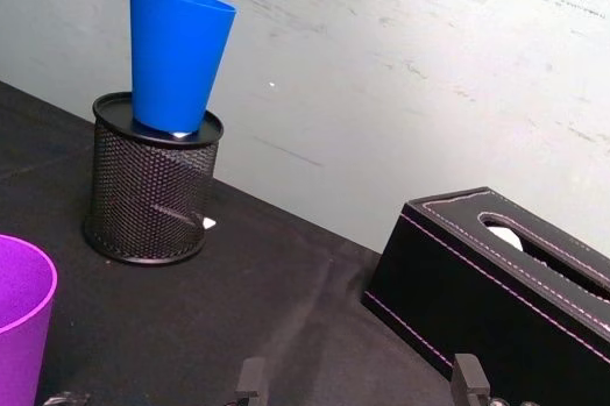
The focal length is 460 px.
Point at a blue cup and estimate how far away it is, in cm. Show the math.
Pixel: (181, 26)
Opposite edges: (131, 47), (216, 73)
Span in pixels = sqrt((216 - 131)^2 + (73 - 47)^2) = 89 px
Real span: about 5.1 cm
Depth = focal length * real span / span in pixels = 460 * 5.1 / 89 = 26.4 cm
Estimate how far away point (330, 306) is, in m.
0.350
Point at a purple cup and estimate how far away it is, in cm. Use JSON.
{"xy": [5, 276], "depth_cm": 19.0}
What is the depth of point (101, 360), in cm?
24.8
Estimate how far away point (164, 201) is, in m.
0.304
